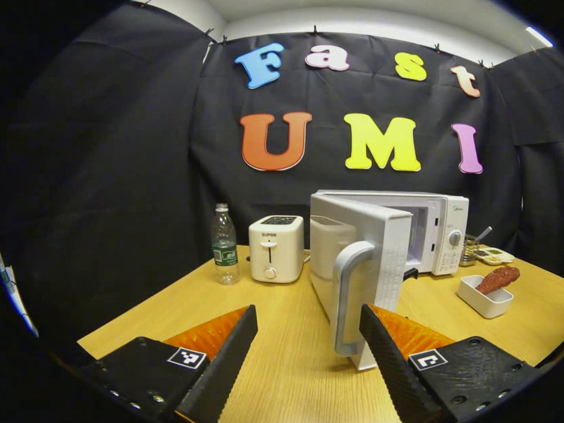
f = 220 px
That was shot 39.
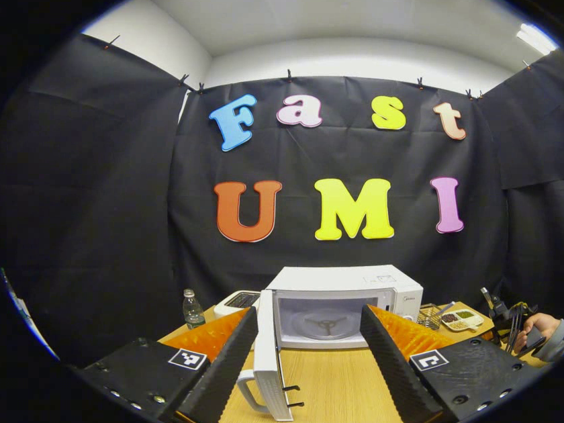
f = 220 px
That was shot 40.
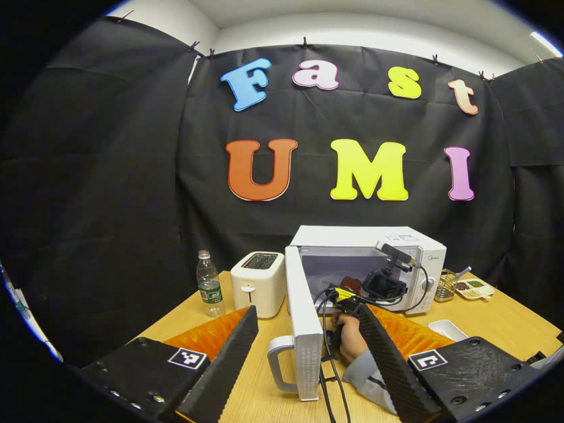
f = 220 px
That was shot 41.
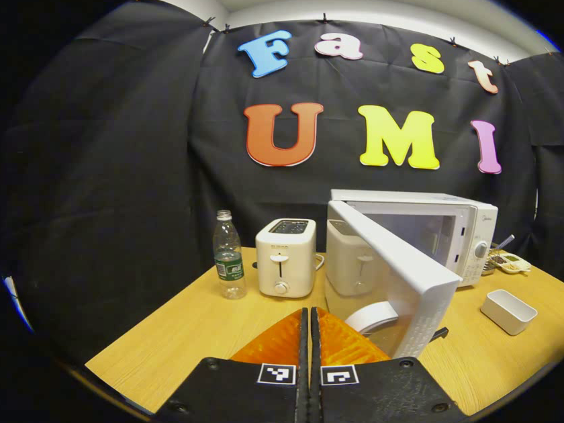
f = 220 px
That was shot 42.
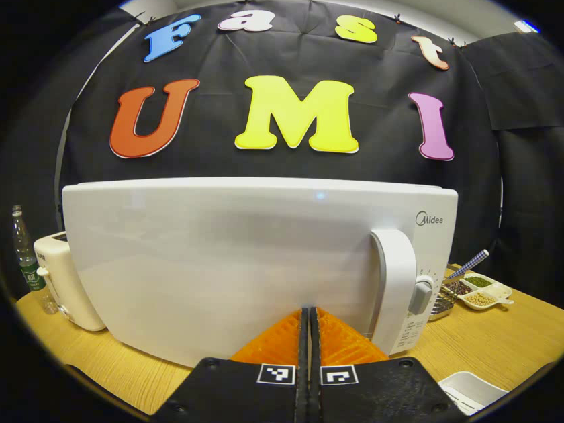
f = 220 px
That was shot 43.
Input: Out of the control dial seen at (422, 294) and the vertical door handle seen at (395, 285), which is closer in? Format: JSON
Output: {"answer": "vertical door handle"}
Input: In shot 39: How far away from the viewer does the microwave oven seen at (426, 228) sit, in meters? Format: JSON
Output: {"answer_m": 0.436}
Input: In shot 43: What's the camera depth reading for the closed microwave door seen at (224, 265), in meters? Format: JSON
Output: {"answer_m": 0.137}
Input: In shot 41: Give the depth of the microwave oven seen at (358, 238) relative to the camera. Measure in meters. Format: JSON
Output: {"answer_m": 0.553}
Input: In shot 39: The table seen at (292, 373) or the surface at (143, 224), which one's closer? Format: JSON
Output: {"answer": "table seen at (292, 373)"}
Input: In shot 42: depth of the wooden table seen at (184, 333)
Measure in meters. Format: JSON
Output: {"answer_m": 0.295}
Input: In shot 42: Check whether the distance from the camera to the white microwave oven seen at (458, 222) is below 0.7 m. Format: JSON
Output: {"answer": true}
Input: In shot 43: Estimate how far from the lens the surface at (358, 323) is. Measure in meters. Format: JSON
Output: {"answer_m": 0.146}
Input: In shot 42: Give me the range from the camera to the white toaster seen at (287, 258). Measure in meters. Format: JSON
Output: {"answer_m": 0.406}
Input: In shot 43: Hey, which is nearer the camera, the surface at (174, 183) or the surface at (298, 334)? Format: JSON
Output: {"answer": "surface at (298, 334)"}
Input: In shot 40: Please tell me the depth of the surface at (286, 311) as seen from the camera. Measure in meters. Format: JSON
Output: {"answer_m": 0.526}
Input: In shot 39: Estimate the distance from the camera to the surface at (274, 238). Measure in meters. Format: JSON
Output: {"answer_m": 0.468}
